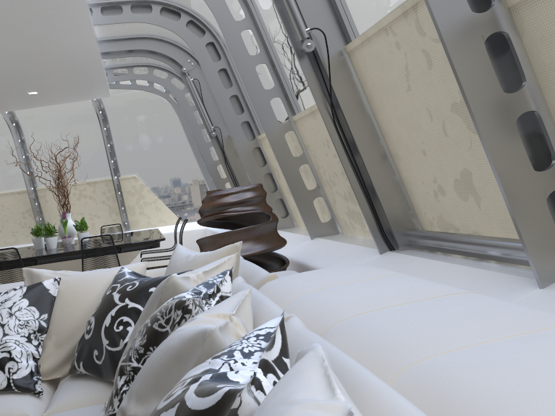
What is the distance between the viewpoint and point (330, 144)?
460 centimetres

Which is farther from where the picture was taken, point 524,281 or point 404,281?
point 524,281

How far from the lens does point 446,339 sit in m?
1.32

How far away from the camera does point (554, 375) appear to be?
3.34 feet

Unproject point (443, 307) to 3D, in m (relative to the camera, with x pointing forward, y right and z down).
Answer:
(1.58, 0.41, 0.24)

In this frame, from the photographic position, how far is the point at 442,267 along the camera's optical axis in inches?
120

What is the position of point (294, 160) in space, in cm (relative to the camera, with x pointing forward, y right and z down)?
(526, 14, -38)

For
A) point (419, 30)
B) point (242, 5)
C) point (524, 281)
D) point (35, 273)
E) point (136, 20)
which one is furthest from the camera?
point (136, 20)

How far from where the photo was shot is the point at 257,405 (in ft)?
3.25

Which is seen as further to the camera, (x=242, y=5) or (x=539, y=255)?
(x=242, y=5)

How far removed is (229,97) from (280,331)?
5.51 m

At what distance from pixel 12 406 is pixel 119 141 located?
928cm

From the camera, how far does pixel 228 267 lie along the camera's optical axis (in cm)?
258

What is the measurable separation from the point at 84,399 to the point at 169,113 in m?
9.12

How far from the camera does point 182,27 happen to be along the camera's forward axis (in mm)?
6580

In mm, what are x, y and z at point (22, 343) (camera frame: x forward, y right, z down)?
(2728, -1099, 582)

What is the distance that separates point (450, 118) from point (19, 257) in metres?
5.42

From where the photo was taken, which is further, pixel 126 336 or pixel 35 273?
pixel 35 273

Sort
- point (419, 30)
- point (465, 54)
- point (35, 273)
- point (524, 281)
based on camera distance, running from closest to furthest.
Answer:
point (465, 54) < point (524, 281) < point (419, 30) < point (35, 273)

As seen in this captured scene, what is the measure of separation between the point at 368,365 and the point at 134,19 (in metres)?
5.84

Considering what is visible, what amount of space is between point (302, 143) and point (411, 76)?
2.27 metres

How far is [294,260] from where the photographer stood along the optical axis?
4.89m

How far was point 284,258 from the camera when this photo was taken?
4.63 m
